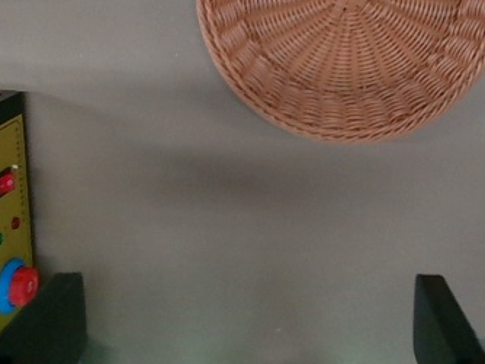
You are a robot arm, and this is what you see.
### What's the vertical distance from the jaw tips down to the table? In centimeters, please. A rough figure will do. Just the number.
45

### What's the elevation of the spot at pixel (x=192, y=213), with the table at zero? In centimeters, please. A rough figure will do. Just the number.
0

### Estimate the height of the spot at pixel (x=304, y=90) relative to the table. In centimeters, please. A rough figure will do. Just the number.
2

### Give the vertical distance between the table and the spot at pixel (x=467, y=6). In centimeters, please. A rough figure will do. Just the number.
3

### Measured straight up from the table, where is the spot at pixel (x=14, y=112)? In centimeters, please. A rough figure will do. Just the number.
3

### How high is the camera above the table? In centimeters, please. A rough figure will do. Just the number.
59

